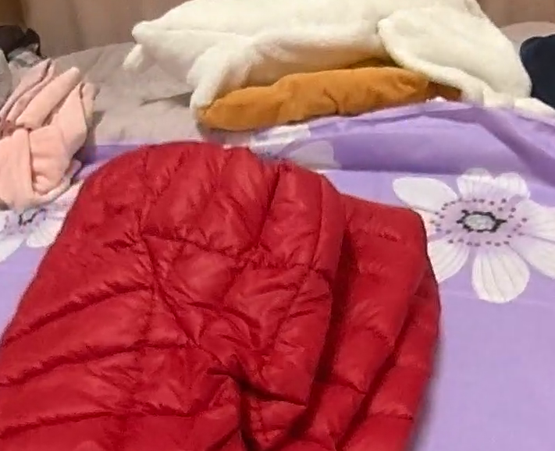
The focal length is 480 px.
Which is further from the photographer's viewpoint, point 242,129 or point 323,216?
point 242,129

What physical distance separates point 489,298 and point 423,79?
31.0 cm

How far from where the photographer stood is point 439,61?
0.581 m

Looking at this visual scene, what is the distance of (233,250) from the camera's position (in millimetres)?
232

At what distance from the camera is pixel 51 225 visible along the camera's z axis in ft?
2.005

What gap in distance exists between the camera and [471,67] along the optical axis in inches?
22.74

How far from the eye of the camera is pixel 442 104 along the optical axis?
551 millimetres

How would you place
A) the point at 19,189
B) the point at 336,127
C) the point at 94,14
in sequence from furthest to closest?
1. the point at 94,14
2. the point at 19,189
3. the point at 336,127

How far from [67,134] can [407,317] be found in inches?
25.49

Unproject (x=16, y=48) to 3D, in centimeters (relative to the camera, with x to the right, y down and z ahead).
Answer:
(-79.7, -62.1, 132.0)

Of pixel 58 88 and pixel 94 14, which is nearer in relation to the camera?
pixel 58 88

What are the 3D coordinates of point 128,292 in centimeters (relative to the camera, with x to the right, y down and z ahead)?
(-7.3, 3.2, 22.6)

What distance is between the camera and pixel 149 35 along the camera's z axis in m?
0.660

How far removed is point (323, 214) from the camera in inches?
9.54

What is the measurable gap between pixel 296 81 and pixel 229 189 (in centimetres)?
39.8

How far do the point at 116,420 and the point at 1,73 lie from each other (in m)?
0.795

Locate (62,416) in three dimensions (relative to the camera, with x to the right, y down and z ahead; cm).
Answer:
(-9.2, 7.8, 17.8)

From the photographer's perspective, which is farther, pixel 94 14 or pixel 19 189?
pixel 94 14

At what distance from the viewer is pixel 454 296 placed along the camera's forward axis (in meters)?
0.367

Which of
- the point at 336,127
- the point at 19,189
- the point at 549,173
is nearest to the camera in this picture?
the point at 549,173

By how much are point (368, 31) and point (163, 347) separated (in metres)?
0.540

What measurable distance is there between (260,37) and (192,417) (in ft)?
1.815

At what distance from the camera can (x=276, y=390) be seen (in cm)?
18.7
